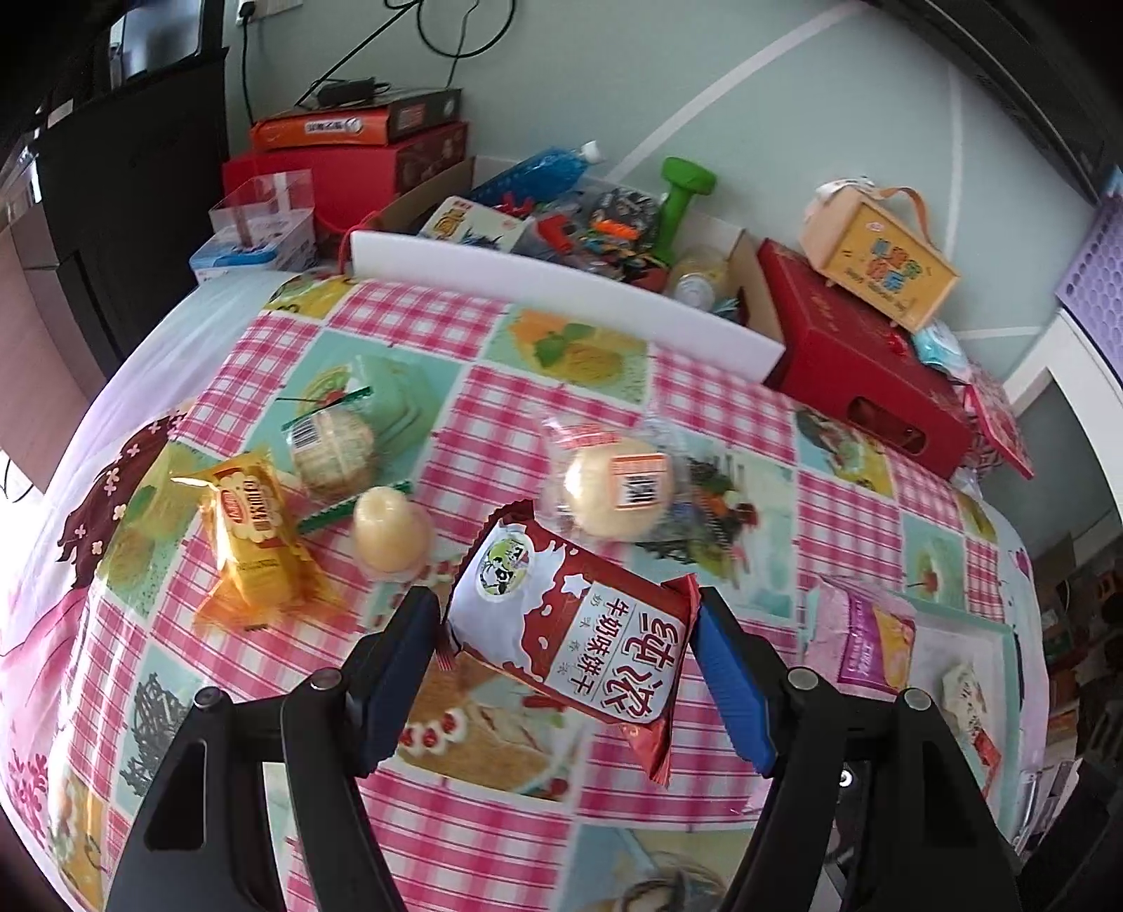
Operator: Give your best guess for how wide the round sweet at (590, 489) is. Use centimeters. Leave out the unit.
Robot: 5.6
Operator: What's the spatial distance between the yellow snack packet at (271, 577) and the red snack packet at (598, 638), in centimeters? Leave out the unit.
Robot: 14.5
